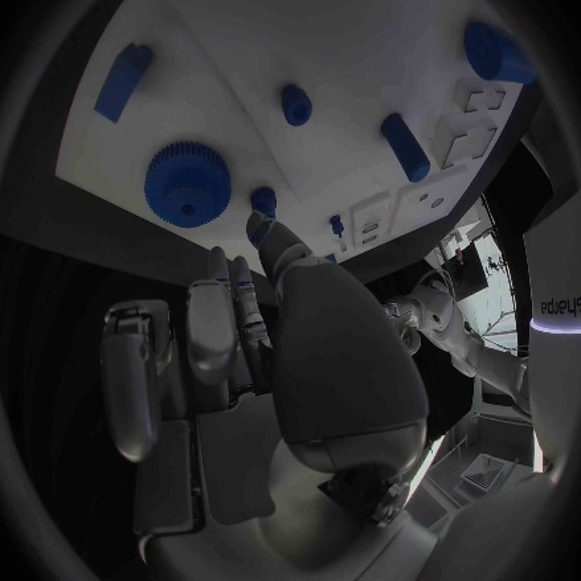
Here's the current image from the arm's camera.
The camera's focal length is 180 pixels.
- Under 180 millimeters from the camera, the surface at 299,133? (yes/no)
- Yes.
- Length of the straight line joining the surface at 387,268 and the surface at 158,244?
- Looks like 623 millimeters.
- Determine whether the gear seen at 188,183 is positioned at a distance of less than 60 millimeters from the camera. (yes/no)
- No.
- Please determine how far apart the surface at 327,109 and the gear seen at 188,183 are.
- It comes to 89 millimeters.
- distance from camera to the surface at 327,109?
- Approximately 79 millimeters.
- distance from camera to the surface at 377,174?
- It's roughly 154 millimeters from the lens.
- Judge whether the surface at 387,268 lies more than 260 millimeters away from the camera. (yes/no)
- Yes.
